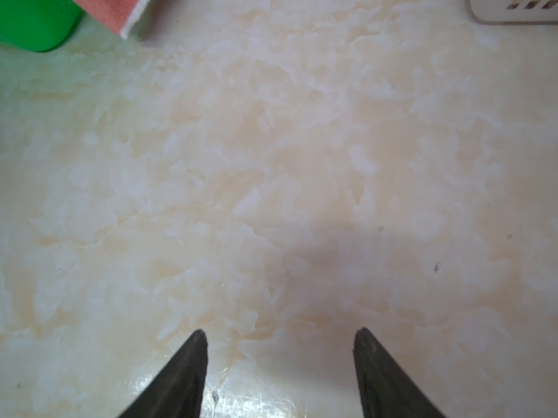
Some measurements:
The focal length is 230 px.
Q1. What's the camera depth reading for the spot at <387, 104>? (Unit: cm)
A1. 17.8 cm

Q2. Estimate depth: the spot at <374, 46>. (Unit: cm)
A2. 19.2 cm

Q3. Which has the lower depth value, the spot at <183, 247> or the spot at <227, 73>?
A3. the spot at <183, 247>

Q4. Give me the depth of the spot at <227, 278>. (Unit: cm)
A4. 16.1 cm

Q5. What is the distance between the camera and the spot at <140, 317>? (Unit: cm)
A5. 16.2 cm

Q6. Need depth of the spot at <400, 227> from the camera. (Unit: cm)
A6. 15.5 cm

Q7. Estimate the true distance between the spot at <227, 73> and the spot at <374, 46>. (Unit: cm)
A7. 12.4 cm

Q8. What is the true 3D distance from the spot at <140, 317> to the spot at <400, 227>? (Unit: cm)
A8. 18.6 cm

